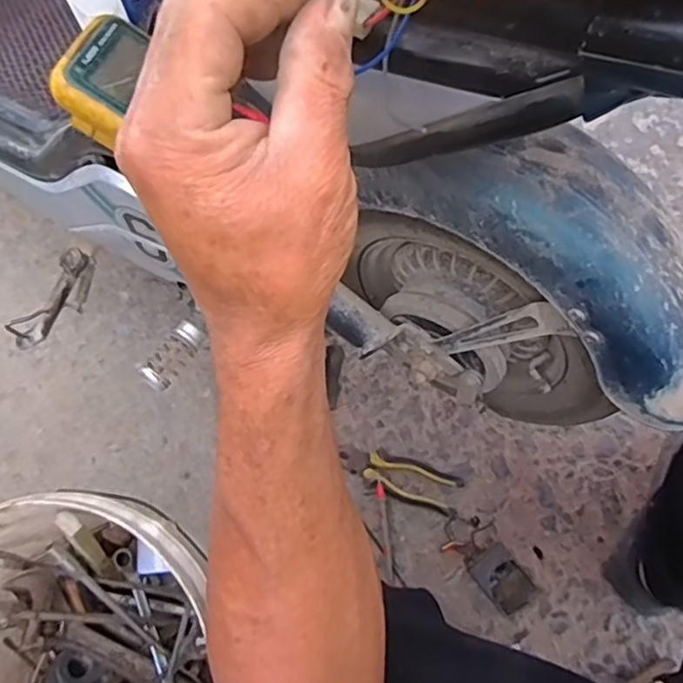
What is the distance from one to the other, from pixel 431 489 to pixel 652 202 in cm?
56.3

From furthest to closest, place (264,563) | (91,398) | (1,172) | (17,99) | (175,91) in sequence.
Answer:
(91,398) > (1,172) > (17,99) > (264,563) > (175,91)

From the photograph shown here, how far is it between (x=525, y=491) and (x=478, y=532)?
89mm

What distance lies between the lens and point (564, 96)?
27.7 cm

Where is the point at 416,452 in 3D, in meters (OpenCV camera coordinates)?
(0.107, 0.158, 0.907)

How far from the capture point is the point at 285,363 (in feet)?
0.76

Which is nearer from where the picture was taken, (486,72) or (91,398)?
(486,72)

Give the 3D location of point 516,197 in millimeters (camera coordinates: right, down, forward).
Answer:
(117, -97, 416)

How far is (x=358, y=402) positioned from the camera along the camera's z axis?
937 millimetres

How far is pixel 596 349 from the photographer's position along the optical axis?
470 millimetres

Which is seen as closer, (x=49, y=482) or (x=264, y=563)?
(x=264, y=563)

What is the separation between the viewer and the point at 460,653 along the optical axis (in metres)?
0.44

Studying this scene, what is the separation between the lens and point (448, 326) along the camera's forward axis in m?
0.54

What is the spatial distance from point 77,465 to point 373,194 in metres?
0.68

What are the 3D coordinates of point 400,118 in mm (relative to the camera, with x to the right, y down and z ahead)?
(32, -119, 330)

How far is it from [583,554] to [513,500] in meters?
0.11

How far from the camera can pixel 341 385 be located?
0.95 metres

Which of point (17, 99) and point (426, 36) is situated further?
point (17, 99)

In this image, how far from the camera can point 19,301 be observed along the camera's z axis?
3.467ft

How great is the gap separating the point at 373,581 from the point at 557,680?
0.749ft

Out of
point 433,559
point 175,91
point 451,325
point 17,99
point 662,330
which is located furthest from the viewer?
point 433,559

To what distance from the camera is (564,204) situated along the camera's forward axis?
41.1 cm

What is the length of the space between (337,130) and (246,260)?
5.1 centimetres
